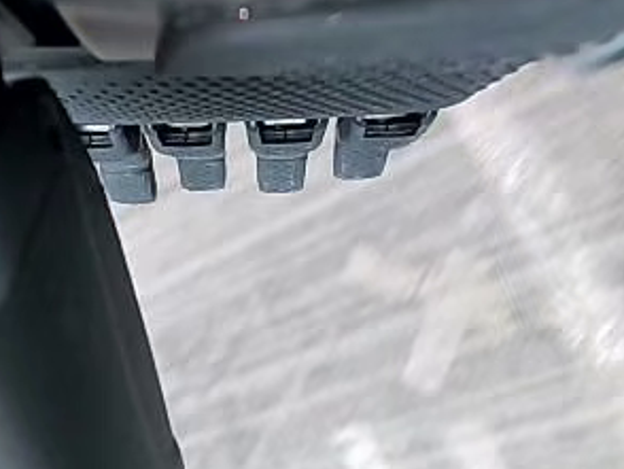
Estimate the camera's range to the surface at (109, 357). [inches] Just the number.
2.4
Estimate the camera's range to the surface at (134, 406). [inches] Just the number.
2.6
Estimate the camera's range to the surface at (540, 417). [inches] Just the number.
26.3
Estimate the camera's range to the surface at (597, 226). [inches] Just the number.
24.1
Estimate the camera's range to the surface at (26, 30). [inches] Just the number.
2.3
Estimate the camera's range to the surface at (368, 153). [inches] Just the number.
5.1
